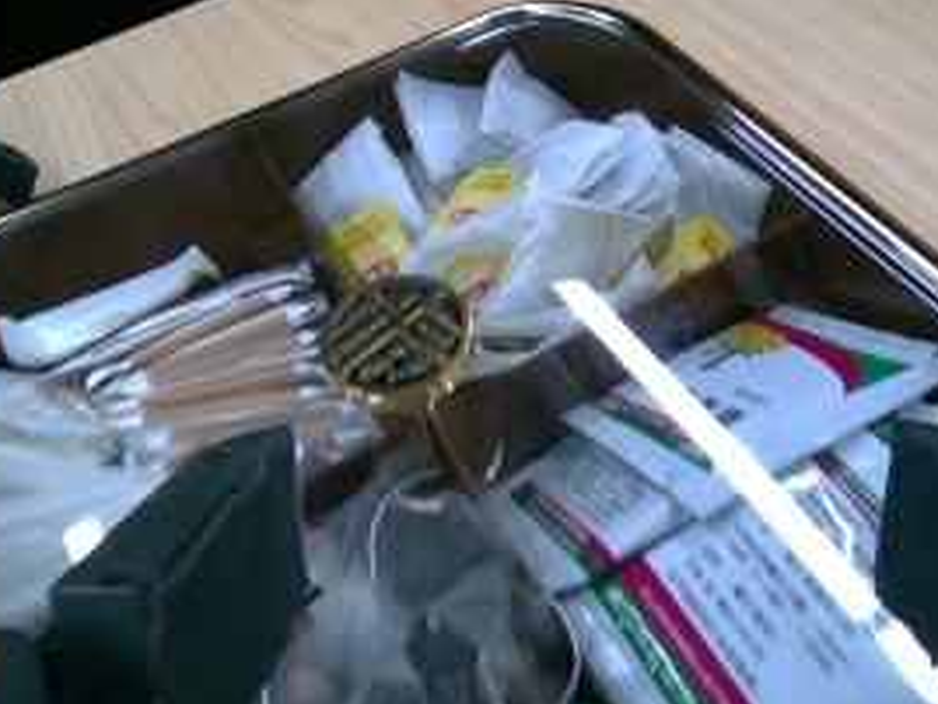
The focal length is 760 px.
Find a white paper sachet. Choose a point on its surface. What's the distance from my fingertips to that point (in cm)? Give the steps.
Where the fingertips would meet: at (583, 453), depth ≈ 11.2 cm
White paper sachet: at (43, 337), depth ≈ 22.7 cm
Ahead = object depth − fingertip depth = 22.7 − 11.2 = 11.5 cm
Right of the fingertips ≈ -15.3 cm
Down from the fingertips ≈ -2.8 cm
Straight-line distance = √(ahead² + right² + down²) = √(11.5² + (-15.3)² + (-2.8)²) = 19.3 cm
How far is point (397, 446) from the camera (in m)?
0.18
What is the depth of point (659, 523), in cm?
16.9
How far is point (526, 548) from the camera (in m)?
0.16
